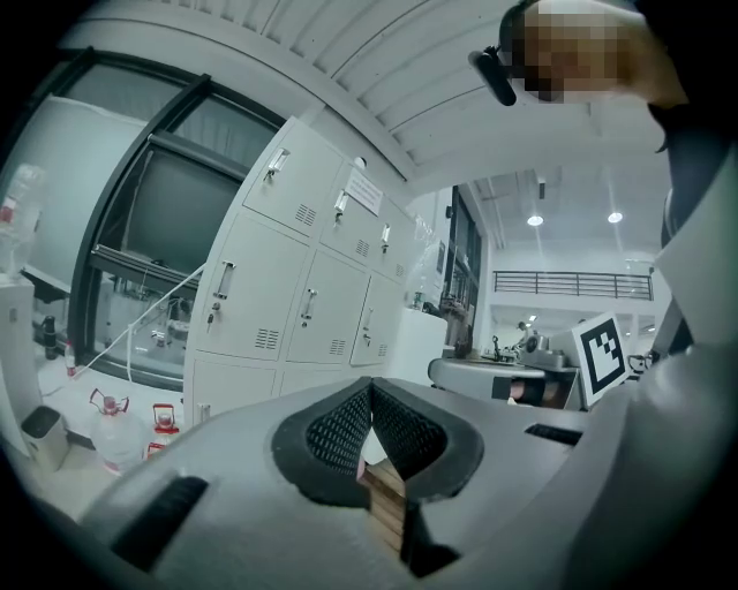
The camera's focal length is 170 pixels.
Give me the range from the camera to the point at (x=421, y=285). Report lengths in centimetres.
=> Close to 113.5 centimetres.
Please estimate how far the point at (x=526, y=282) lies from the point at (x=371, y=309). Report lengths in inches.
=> About 241.5 inches.
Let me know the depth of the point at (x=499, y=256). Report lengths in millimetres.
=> Somewhere near 5139 millimetres.
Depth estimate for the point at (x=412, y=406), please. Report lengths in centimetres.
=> Roughly 7.4 centimetres from the viewpoint.
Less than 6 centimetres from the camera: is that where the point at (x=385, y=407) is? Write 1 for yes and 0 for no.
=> 0
